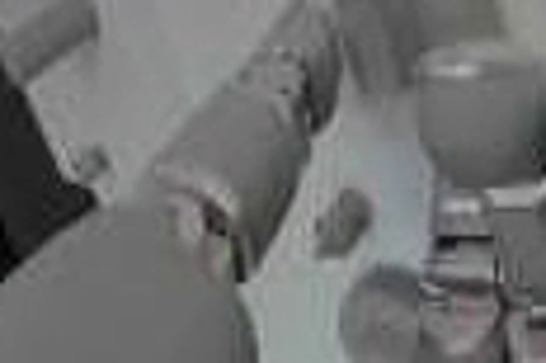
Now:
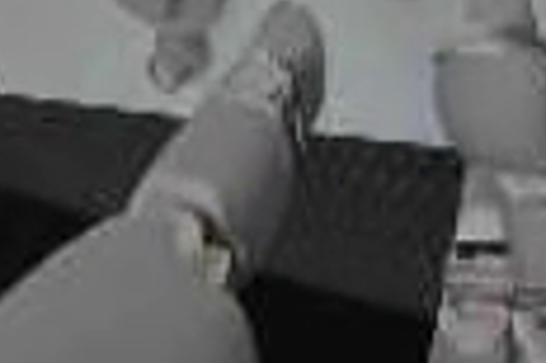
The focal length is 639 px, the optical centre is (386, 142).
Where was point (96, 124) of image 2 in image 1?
out of view
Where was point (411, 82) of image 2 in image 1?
out of view
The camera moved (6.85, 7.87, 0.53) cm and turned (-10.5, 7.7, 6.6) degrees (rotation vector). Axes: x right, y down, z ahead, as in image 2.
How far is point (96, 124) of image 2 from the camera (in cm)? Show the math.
Same point in image 1: out of view, so can't triangulate
Depth ~ 35.4 cm
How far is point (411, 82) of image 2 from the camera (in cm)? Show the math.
Same point in image 1: out of view, so can't triangulate
Depth ~ 21.6 cm
